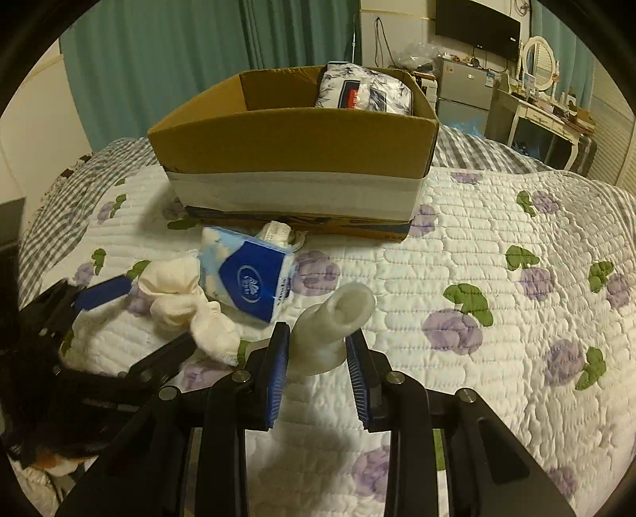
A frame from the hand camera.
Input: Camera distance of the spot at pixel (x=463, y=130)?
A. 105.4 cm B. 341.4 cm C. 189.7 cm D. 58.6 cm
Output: A.
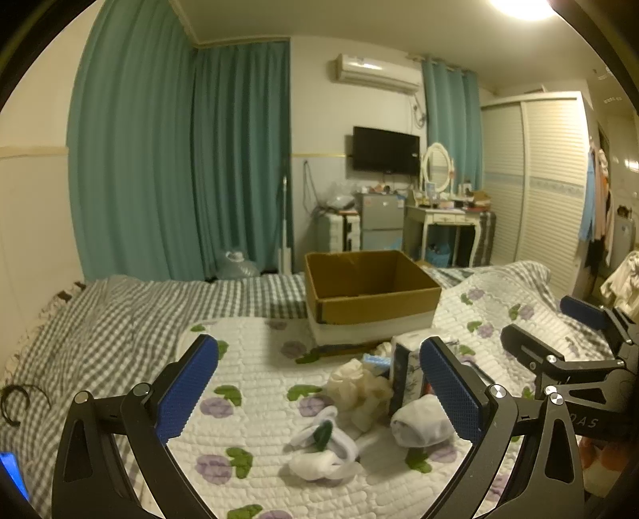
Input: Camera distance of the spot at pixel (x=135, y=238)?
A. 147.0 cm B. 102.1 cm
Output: B.
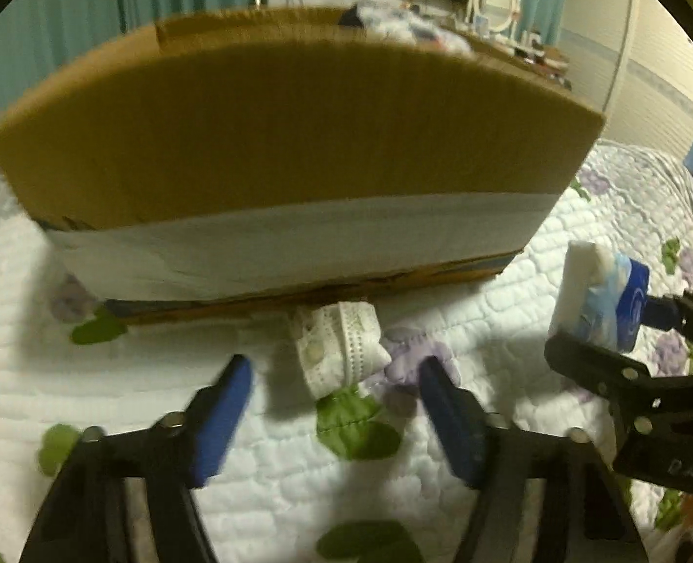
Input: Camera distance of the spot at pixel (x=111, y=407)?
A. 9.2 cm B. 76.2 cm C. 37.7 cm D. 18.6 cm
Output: A.
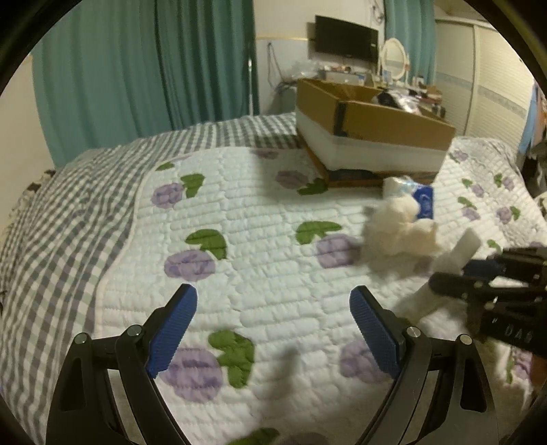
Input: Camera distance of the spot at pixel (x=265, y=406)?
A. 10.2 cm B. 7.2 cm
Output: A.
